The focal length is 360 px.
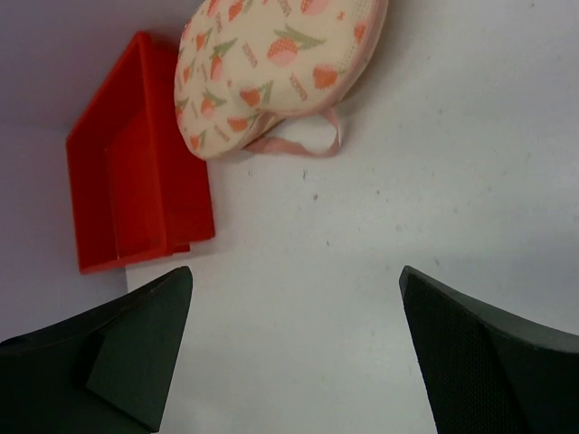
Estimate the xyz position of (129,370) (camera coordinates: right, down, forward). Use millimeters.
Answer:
(-45, 40, 95)

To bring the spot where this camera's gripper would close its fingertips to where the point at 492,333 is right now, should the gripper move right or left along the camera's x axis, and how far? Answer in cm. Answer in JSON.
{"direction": "right", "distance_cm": 4.6}

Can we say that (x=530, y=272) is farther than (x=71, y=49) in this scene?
No

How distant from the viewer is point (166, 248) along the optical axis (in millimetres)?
420

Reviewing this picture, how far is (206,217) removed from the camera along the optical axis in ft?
1.554

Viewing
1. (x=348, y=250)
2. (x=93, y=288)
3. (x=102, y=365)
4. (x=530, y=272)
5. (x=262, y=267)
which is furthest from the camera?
(x=93, y=288)

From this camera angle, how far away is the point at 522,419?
7.0cm

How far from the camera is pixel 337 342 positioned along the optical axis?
339 mm

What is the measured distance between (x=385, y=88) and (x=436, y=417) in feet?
0.806

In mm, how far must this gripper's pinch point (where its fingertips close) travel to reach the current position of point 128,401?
77

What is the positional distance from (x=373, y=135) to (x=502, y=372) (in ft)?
0.811

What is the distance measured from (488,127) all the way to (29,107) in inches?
28.76

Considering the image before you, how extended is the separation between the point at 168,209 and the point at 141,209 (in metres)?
0.267

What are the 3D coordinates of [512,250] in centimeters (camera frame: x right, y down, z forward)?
(13.9, 1.8, 22.8)

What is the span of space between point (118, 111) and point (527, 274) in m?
0.653

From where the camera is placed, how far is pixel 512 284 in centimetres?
22.9

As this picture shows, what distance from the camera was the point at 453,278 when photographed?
0.841ft

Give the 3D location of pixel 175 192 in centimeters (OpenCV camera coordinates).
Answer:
(-15.0, -3.8, 43.8)

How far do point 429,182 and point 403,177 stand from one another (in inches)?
0.83

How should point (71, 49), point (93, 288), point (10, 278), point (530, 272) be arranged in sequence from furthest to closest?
point (93, 288), point (10, 278), point (71, 49), point (530, 272)

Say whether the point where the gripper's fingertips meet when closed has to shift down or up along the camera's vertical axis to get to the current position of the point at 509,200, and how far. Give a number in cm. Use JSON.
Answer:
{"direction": "up", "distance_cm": 3.2}

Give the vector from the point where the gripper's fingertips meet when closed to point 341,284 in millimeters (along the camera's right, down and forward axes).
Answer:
(43, 40, 183)

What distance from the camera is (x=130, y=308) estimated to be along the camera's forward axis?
0.098 metres

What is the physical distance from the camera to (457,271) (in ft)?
0.835

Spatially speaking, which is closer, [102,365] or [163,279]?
[102,365]

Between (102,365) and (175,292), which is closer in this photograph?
(102,365)

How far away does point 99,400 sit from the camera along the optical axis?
81mm
